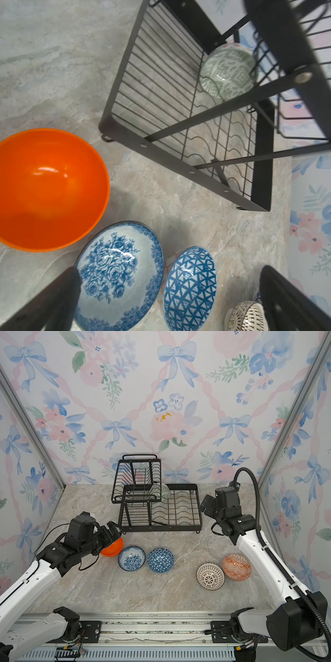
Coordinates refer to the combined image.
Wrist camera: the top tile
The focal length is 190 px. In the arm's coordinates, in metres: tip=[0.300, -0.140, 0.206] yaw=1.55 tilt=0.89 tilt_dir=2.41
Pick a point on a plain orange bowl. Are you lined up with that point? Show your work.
Plain orange bowl: pixel (41, 189)
Going straight down, the gripper lands at: (87, 238)
Gap right in the image ≈ -0.042 m
Gap up in the image ≈ 0.050 m
Image right, in the arm's axes = (cos(yaw), sin(yaw)) = (cos(1.55), sin(1.55)) = (0.021, 1.000)
Image up, in the arm's axes = (-sin(yaw), cos(yaw)) = (-1.000, 0.021)
Move = gap right × image right + gap up × image up = -0.042 × (0.021, 1.000) + 0.050 × (-1.000, 0.021) = (-0.051, -0.041) m
Target = tip + move = (0.300, -0.140) + (-0.051, -0.041) = (0.249, -0.181) m
Distance to move = √((-0.051)² + (-0.041)²) = 0.065 m
Lined up (within 0.02 m)? 0.065 ≥ 0.02, so no
